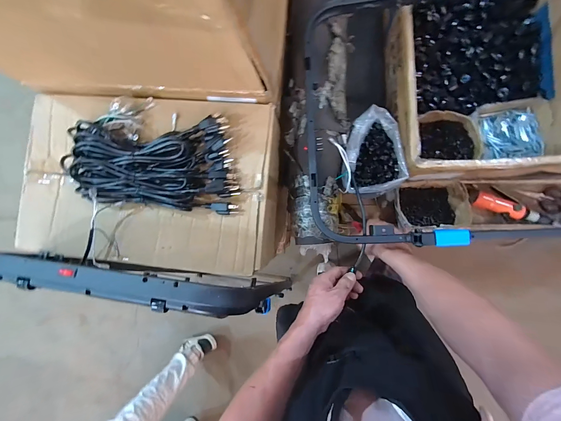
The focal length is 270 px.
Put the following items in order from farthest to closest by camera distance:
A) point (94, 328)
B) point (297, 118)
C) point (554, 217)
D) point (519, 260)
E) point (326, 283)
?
point (94, 328), point (519, 260), point (554, 217), point (297, 118), point (326, 283)

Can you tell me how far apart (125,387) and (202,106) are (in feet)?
5.50

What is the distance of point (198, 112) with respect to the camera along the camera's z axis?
0.55 metres

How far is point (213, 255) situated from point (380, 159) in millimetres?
428

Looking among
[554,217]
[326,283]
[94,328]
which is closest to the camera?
[326,283]

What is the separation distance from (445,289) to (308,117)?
39.0 centimetres

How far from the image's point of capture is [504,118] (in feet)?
2.17

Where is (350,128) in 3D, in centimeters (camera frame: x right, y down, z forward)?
(15.7, -18.4, 59.7)

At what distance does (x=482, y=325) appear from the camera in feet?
1.20

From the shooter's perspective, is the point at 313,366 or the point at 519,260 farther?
the point at 519,260

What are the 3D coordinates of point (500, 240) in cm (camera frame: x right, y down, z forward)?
(112.8, 15.2, 136.2)

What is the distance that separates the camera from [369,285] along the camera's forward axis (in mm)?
875

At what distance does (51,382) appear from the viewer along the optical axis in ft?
5.18

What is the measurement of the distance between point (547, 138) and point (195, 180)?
31.42 inches

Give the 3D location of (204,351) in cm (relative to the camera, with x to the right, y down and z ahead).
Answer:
(-38.4, 71.3, 134.9)

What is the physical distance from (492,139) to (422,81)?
8.82 inches

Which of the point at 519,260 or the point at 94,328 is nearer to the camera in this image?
the point at 519,260

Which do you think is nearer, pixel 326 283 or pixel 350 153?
pixel 326 283

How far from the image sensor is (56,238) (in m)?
0.57

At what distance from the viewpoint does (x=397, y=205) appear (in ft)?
2.21

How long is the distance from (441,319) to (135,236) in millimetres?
584

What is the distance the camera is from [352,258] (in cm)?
134.2

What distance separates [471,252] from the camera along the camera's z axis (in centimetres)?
152.1
